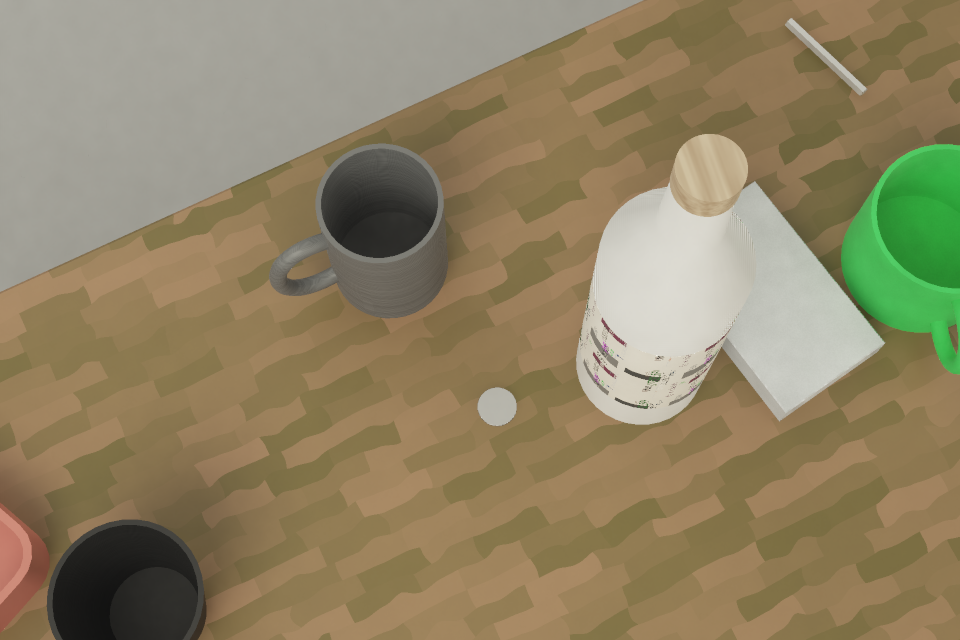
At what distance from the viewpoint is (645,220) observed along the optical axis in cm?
69.0

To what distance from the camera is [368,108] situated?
1.819m

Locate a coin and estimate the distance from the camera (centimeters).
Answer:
[497,406], 89.7 centimeters

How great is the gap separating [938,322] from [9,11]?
52.78 inches

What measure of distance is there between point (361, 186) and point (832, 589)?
35.6cm

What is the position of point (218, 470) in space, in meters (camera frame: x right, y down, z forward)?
(-0.153, 0.088, 0.889)

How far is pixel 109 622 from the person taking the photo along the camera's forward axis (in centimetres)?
85.9

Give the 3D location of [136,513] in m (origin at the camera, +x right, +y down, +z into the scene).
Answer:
(-0.200, 0.112, 0.882)

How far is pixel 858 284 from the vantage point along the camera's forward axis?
90.2cm

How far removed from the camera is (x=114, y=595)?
864 mm

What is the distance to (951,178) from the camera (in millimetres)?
899

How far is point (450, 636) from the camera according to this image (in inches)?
33.88

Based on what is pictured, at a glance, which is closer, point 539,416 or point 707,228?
point 707,228

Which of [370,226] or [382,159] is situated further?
[370,226]

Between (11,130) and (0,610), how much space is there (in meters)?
1.089

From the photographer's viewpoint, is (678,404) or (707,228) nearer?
(707,228)

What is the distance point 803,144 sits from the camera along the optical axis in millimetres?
948

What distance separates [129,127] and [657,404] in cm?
113.0
